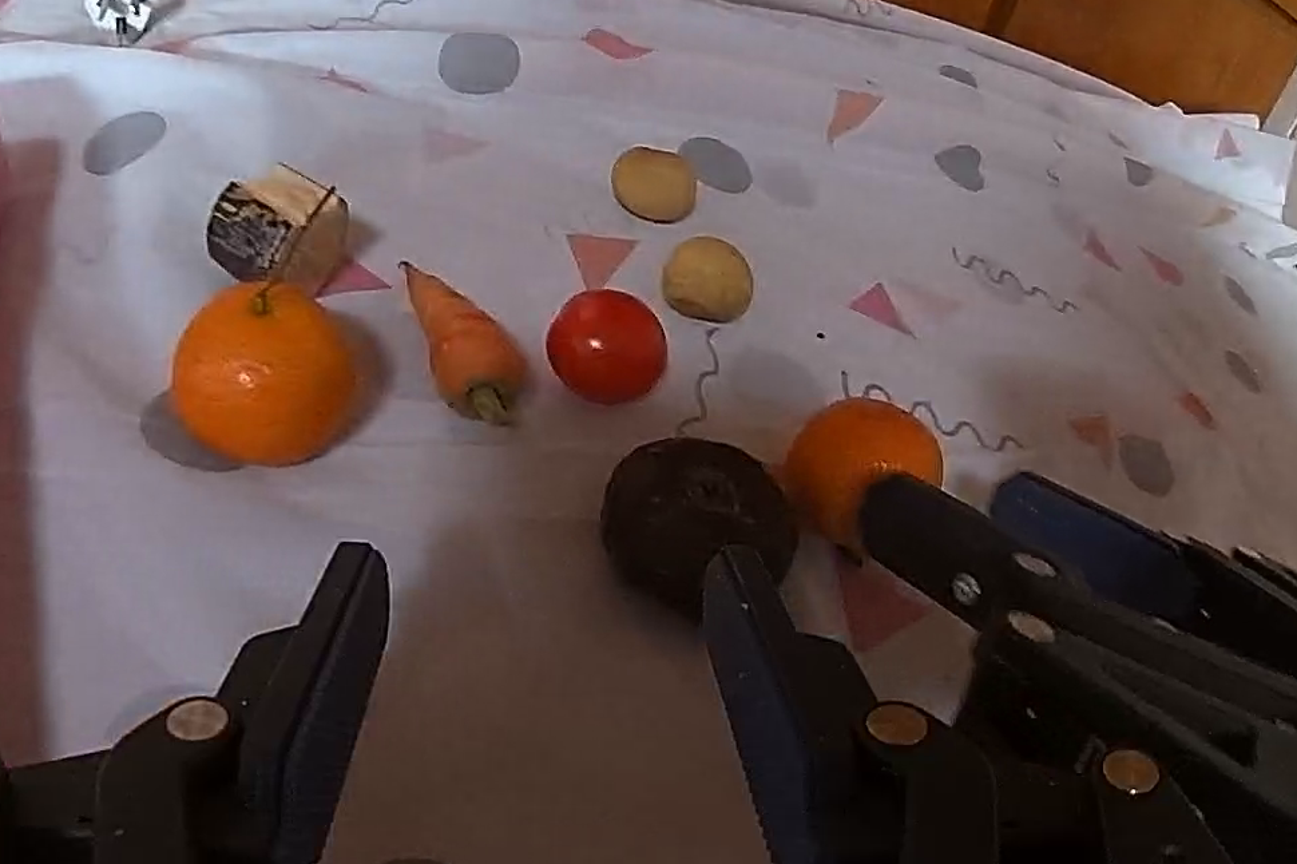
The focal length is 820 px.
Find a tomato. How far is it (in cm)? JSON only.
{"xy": [605, 345], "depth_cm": 20.4}
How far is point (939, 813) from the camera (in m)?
0.061
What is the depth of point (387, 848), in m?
0.123
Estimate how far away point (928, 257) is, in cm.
31.0
